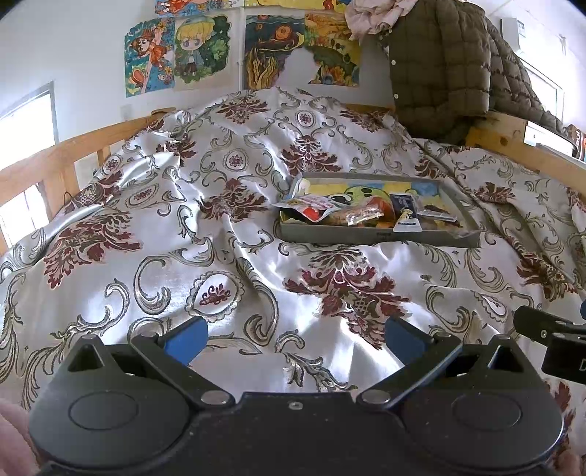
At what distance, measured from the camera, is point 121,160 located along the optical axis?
560 mm

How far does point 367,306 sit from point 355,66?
1161 mm

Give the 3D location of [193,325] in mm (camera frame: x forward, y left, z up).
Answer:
(117, 47, -33)

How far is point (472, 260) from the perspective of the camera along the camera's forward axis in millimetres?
357

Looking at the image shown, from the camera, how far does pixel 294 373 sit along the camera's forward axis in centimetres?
21.6

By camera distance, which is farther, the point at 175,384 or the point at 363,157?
the point at 363,157

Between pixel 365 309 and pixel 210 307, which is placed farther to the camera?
pixel 365 309

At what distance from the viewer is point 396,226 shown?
39.6 centimetres

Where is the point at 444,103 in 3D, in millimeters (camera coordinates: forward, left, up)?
(723, -499, 503)

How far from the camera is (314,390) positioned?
8.22 inches

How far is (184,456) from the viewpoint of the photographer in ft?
0.13

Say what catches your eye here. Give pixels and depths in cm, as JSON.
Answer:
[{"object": "shallow grey tray", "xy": [366, 236], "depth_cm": 42.2}]

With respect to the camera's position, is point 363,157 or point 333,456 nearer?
point 333,456

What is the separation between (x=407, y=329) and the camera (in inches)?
4.36

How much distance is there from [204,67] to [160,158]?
698mm

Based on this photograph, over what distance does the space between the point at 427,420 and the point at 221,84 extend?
1.25 m

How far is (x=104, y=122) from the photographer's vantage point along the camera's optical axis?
952mm

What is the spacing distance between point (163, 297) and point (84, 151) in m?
0.49
